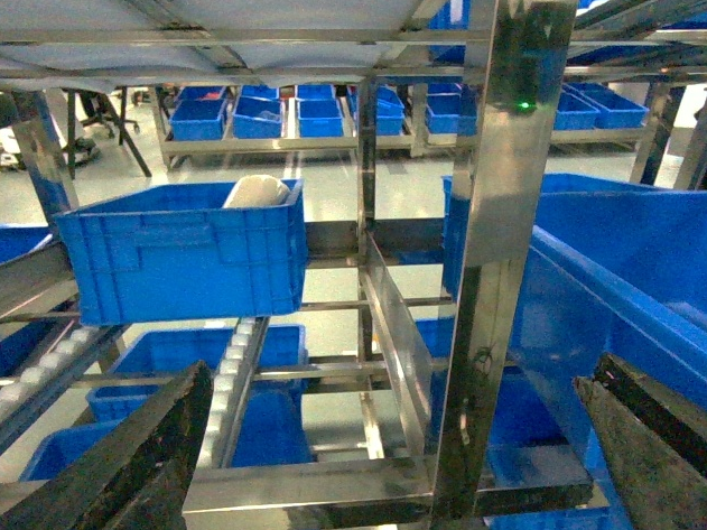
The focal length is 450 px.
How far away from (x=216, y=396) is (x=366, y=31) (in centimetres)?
40.3

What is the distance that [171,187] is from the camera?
0.993 meters

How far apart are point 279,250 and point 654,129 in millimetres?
892

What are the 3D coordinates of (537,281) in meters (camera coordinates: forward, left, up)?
(0.428, -0.176, -0.016)

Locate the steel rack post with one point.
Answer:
(487, 277)

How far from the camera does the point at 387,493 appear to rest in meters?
0.363

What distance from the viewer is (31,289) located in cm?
87.6

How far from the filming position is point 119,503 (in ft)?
0.221

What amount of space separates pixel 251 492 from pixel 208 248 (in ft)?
1.148

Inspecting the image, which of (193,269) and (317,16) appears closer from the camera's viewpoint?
(317,16)

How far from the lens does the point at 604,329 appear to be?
31.7 centimetres

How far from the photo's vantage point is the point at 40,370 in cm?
54.5

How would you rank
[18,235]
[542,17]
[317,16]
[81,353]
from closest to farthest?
[542,17] < [317,16] < [81,353] < [18,235]

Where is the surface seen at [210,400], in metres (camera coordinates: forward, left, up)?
(0.099, 0.031, -0.030)

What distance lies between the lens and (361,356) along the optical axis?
127.7 cm

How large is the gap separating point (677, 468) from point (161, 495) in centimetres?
8.9

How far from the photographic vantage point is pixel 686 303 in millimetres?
659

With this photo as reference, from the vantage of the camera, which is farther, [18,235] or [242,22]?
[18,235]
